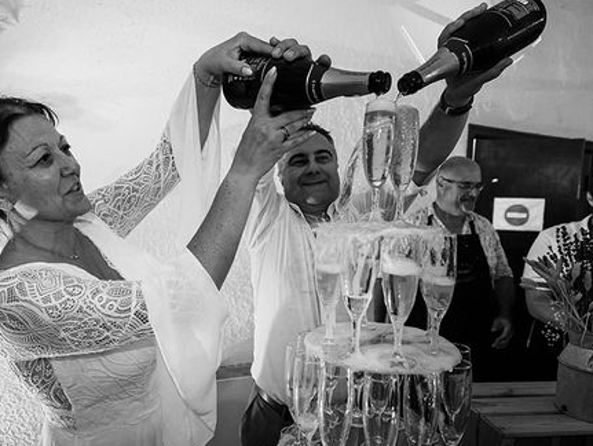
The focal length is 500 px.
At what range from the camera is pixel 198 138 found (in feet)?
4.18

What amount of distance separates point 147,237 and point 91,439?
4.77ft

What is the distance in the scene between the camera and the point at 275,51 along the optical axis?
1.00 meters

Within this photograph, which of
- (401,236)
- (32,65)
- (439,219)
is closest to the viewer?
(401,236)

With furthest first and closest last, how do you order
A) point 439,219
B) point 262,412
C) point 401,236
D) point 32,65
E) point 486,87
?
1. point 486,87
2. point 439,219
3. point 32,65
4. point 262,412
5. point 401,236

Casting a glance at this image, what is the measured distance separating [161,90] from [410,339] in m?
1.92

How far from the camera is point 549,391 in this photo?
1430 millimetres

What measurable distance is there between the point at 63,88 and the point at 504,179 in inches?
119

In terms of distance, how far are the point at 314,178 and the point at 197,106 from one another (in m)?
0.63

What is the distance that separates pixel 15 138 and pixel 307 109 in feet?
2.15

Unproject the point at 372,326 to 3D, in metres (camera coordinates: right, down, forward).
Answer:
(0.18, 0.25, 1.20)

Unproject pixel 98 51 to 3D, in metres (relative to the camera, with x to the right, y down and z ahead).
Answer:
(-0.93, -0.80, 2.35)

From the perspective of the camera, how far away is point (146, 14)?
2.44 m

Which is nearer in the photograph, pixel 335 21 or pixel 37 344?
pixel 37 344

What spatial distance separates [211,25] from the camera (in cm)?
261

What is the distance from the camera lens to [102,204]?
143cm

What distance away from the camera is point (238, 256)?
109 inches

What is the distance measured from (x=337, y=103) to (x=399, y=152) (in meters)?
2.19

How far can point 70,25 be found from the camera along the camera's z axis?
7.47 ft

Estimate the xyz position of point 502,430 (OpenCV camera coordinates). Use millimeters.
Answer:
(465, 469, 1145)

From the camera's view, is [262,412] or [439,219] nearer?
[262,412]

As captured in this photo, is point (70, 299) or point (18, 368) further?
point (18, 368)

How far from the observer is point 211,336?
0.96 metres
